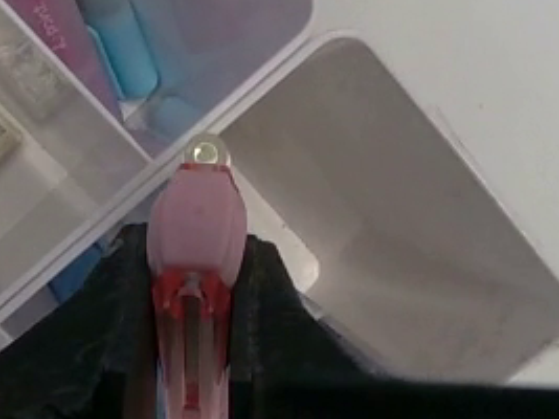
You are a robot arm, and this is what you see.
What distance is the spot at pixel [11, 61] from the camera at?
0.195 m
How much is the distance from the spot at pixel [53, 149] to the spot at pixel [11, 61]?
0.077 m
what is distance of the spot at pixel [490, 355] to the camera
0.214 m
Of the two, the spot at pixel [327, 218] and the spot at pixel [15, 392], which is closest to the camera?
the spot at pixel [15, 392]
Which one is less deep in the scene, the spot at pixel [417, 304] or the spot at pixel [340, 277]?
the spot at pixel [417, 304]
